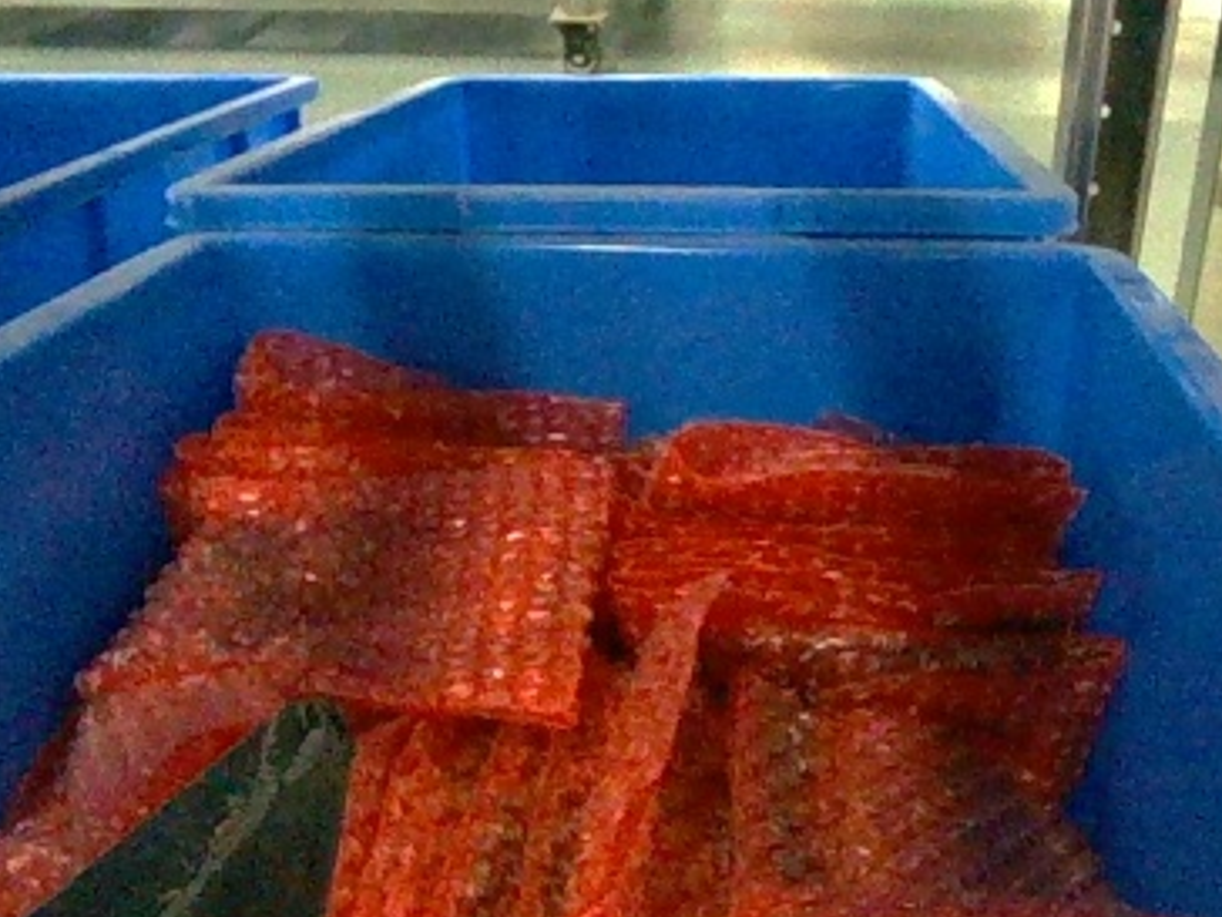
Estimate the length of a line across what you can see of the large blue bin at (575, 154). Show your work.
Actual size ≈ 34.9 cm
Endpoints: (257, 151), (1032, 159)
Size in the image = √((1032 - 257)² + (159 - 151)²) = 775 px
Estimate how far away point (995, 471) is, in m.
0.429
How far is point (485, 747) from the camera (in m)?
0.344
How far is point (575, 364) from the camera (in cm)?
51.0
